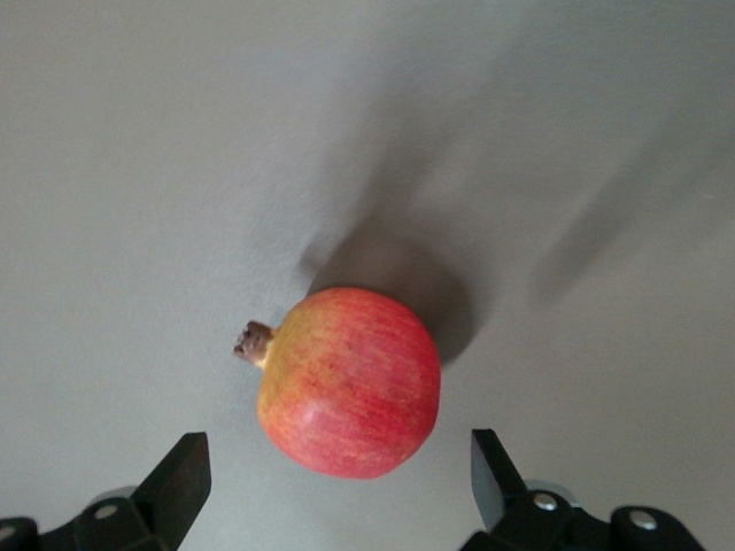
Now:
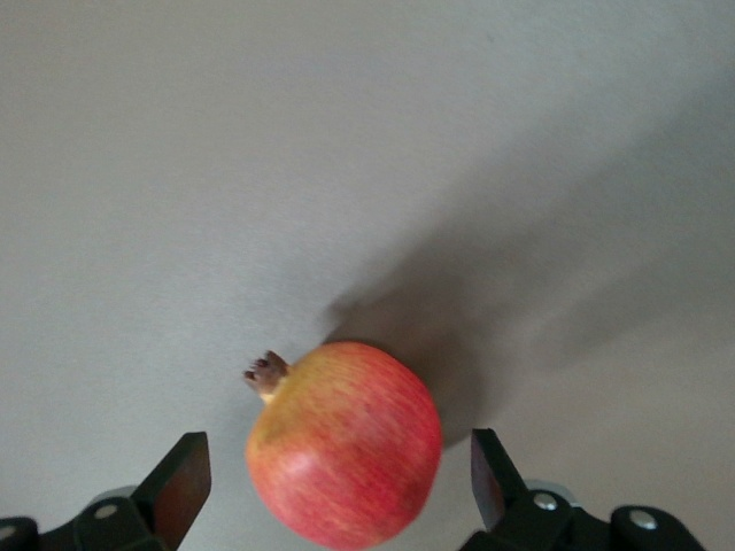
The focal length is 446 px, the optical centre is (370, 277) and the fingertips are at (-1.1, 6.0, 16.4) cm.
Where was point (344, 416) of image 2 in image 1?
[328, 360]
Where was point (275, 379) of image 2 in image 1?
[262, 345]
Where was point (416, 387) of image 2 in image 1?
[395, 312]
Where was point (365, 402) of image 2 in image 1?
[346, 341]
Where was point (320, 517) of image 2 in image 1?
[338, 454]
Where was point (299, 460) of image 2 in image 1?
[300, 411]
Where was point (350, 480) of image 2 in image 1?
[351, 415]
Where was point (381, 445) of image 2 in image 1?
[371, 376]
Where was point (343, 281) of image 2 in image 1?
[305, 234]
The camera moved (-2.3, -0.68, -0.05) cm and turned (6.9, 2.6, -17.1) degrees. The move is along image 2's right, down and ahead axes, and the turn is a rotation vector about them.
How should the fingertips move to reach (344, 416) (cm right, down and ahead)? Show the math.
Same point in image 1: (328, 360)
Lens distortion: small
Without the rotation = (328, 360) rotated by (-6.9, -2.6, 17.1) degrees = (275, 397)
Disparity in x = 275 − 344 = -69 px
Pixels from centre = 275 − 370 = -95 px
Depth = (focal length × move right − pixels from centre × move ahead) ÷ disparity = (446 × (-2.3) − (-95) × (-0.05)) ÷ (-69) = (-1025.8 − 4.75) ÷ (-69) = -1030.55 ÷ (-69) = 14.9 cm
Right of the camera = (x − centre x) × depth ÷ focal length = (344 − 370) × 14.9 ÷ 446 = -0.9 cm
Down from the camera = (y − centre y) × depth ÷ focal length = (416 − 277) × 14.9 ÷ 446 = 4.6 cm
Offset = (right, down, depth) − fingertips = (-0.9, 4.6, 14.9) − (-1.1, 6.0, 16.4) = (0.2, -1.4, -1.5) cm
If I closed now, would that point be between the fingertips? maybe
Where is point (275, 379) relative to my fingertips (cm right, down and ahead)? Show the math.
Same point in image 1: (262, 345)
Lens distortion: small
Without the rotation = (262, 345) rotated by (-6.9, -2.6, 17.1) degrees = (214, 362)
Disparity in x = 214 − 275 = -61 px
Pixels from centre = 214 − 370 = -156 px
Depth = (focal length × move right − pixels from centre × move ahead) ÷ disparity = (446 × (-2.3) − (-156) × (-0.05)) ÷ (-61) = (-1025.8 − 7.8) ÷ (-61) = -1033.6 ÷ (-61) = 16.9 cm
Right of the camera = (x − centre x) × depth ÷ focal length = (275 − 370) × 16.9 ÷ 446 = -3.6 cm
Down from the camera = (y − centre y) × depth ÷ focal length = (379 − 277) × 16.9 ÷ 446 = 3.9 cm
Offset = (right, down, depth) − fingertips = (-3.6, 3.9, 16.9) − (-1.1, 6.0, 16.4) = (-2.5, -2.1, 0.5) cm
If I closed now, would that point be between the fingertips? no
